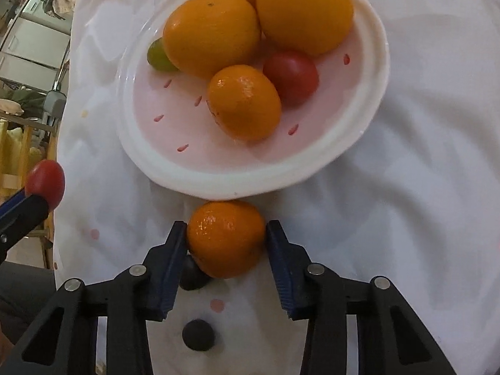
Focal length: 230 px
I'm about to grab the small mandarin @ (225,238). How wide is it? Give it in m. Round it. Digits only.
0.04
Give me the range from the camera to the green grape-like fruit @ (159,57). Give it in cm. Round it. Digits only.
15
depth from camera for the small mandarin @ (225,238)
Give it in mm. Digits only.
102
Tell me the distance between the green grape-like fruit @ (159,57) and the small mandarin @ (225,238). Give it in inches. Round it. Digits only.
5
